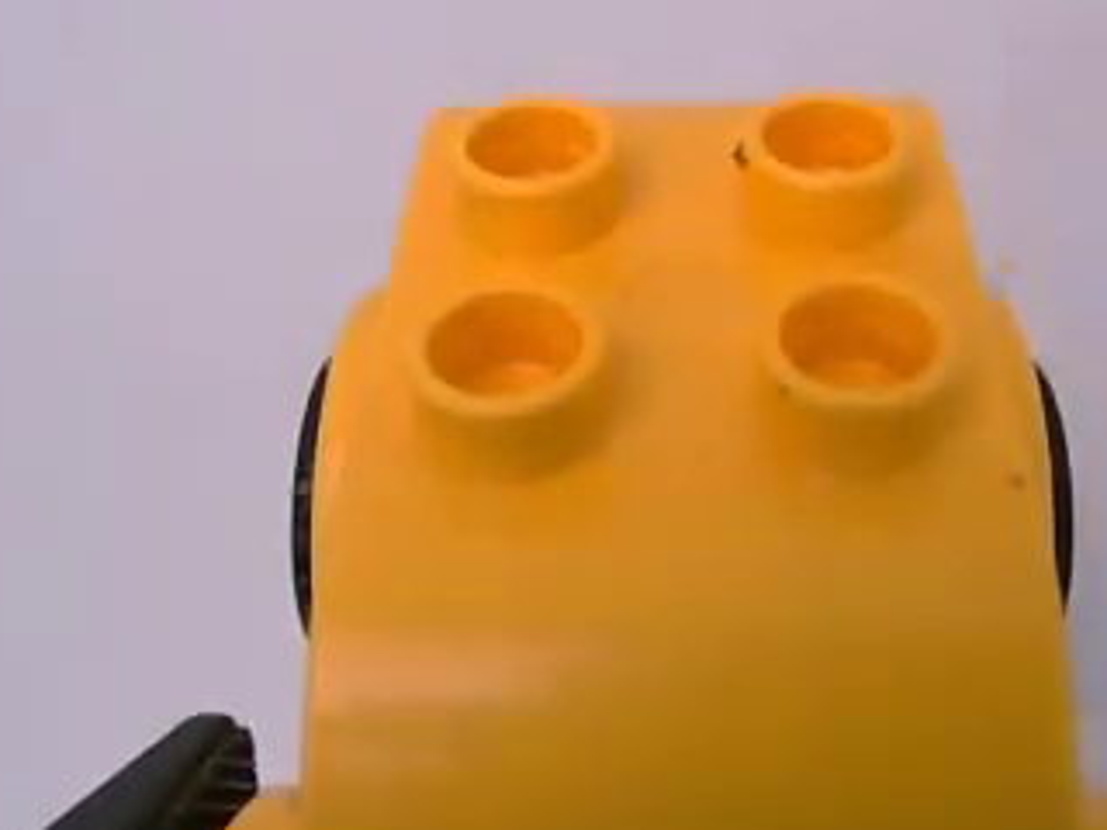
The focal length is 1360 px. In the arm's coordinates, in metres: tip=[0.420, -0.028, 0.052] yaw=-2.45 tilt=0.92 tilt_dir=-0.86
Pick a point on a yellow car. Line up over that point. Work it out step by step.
Yellow car: at (686, 655)
Going straight down, the gripper lands at: (681, 786)
Offset right in the picture ~ 0.001 m
Offset up in the picture ~ 0.002 m
Picture right, in the arm's axes = (cos(yaw), sin(yaw)) = (cos(-2.45), sin(-2.45)) = (-0.770, -0.638)
Picture up, in the arm's axes = (-sin(yaw), cos(yaw)) = (0.638, -0.770)
Move = offset right * picture right + offset up * picture up = 0.001 * (-0.770, -0.638) + 0.002 * (0.638, -0.770) = (0.001, -0.002) m
Target = tip + move = (0.420, -0.028) + (0.001, -0.002) = (0.421, -0.030) m
Distance to move = sqrt(0.001**2 + (-0.002)**2) = 0.002 m
Already lined up (within 0.02 m)? 0.002 < 0.02, so yes
